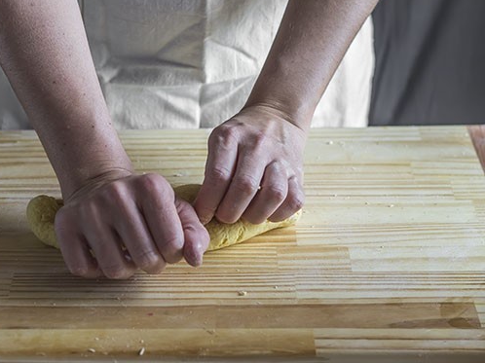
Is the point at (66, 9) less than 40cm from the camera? nope
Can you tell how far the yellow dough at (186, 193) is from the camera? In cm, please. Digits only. 105.0
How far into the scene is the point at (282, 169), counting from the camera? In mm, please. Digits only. 1017
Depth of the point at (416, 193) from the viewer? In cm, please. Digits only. 109.2
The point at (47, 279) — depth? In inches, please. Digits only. 39.8
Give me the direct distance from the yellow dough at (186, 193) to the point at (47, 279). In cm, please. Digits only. 12.4
